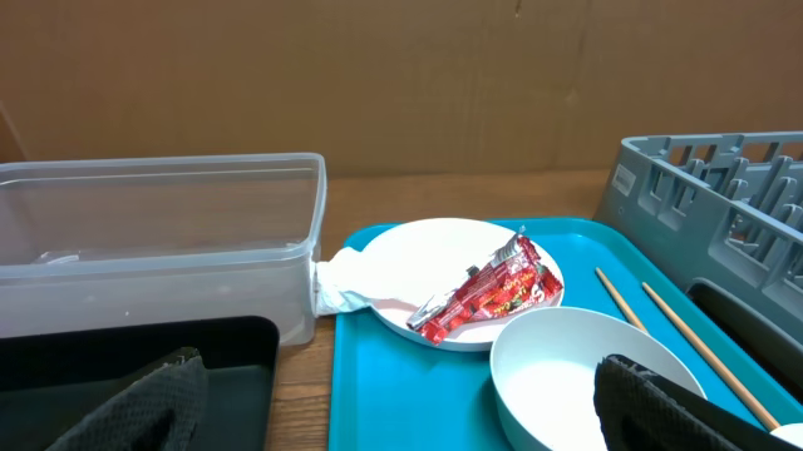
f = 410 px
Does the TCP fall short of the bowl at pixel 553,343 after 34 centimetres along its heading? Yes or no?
no
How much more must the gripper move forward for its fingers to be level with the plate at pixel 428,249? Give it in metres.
Around 0.302 metres to go.
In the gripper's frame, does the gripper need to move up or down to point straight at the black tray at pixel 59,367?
Move the gripper down.
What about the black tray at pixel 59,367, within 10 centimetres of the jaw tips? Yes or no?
no
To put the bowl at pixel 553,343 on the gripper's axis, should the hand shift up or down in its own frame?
To aim directly at the bowl at pixel 553,343, the end effector must shift, in its own frame, down.
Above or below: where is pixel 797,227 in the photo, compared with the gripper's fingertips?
Pixel 797,227 appears above the gripper's fingertips in the photo.
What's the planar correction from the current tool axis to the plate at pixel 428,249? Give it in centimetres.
Move the gripper 2.5 centimetres to the right and 13.7 centimetres down.
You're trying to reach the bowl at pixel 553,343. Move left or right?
Easy: right.
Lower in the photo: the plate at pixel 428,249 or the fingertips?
The fingertips are lower in the photo.
